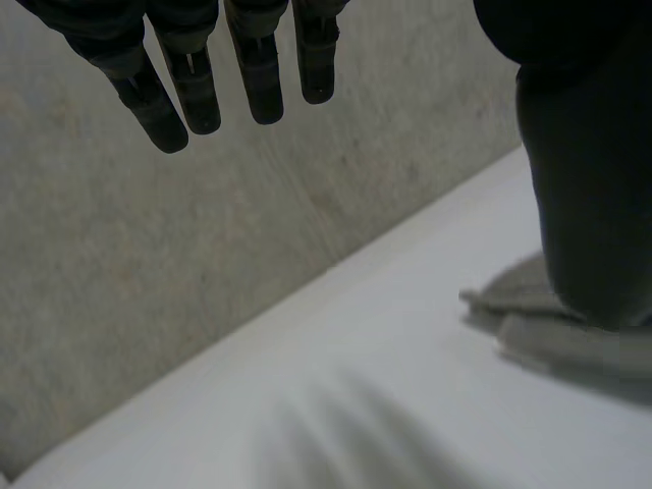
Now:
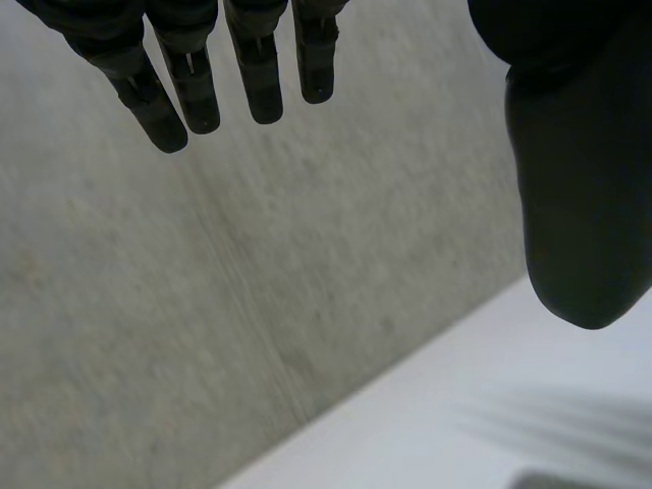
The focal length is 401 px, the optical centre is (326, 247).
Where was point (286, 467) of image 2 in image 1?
[324, 287]
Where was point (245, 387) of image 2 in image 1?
[280, 227]
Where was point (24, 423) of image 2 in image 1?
[89, 253]
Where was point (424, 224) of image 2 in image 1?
[447, 70]
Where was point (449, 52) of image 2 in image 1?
out of view
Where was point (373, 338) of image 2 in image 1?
[398, 184]
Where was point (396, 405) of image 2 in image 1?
[424, 230]
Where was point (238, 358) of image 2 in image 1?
[272, 200]
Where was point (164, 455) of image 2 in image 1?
[213, 284]
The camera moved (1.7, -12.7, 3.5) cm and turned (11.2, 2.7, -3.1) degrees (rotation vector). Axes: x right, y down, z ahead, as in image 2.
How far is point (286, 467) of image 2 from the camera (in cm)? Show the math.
Match in image 1: (324, 287)
Lens distortion: small
Without the rotation = (324, 287) rotated by (-11.2, -2.7, 3.1) degrees = (300, 368)
Parallax in y = 368 - 467 = -99 px
Pixels from centre = 368 - 247 = 121 px
Depth = (focal length * move down - pixels from centre * move ahead) / parallax = (401 * (-12.7) - 121 * 3.5) / (-99) = (-5092.7 - 423.5) / (-99) = -5516.2 / (-99) = 55.7 cm
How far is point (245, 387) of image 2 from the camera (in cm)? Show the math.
Match in image 1: (280, 227)
Lens distortion: small
Without the rotation = (280, 227) rotated by (-11.2, -2.7, 3.1) degrees = (259, 303)
Parallax in y = 303 - 387 = -84 px
Pixels from centre = 303 - 247 = 56 px
Depth = (focal length * move down - pixels from centre * move ahead) / parallax = (401 * (-12.7) - 56 * 3.5) / (-84) = (-5092.7 - 196) / (-84) = -5288.7 / (-84) = 63.0 cm
